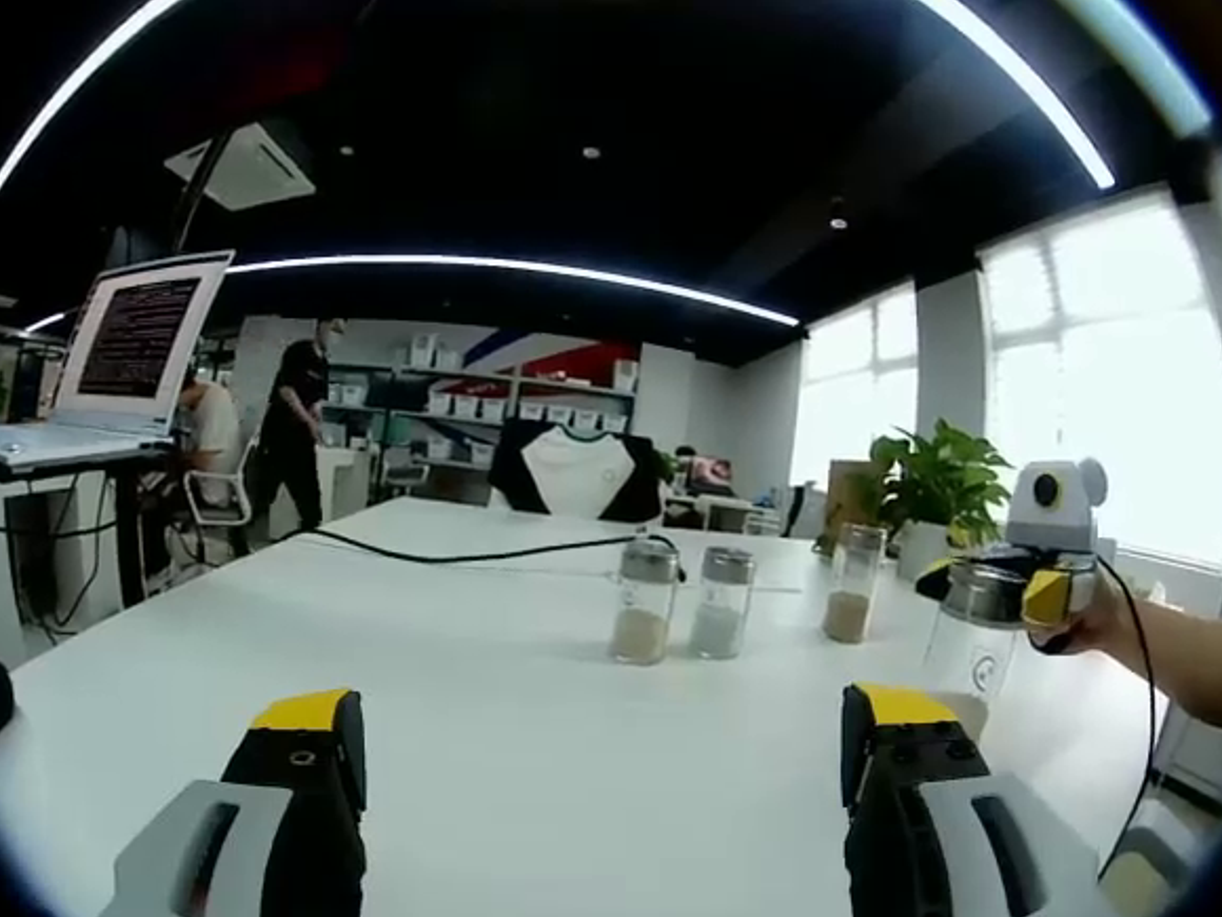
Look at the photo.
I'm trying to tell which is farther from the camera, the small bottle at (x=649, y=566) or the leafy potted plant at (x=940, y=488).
The leafy potted plant lies farther out.
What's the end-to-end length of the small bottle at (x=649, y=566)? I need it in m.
I'd say 0.093 m.
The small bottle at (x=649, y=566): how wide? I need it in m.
Probably around 0.040 m.
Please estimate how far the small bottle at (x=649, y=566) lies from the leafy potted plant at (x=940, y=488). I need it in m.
I'd say 0.817 m.
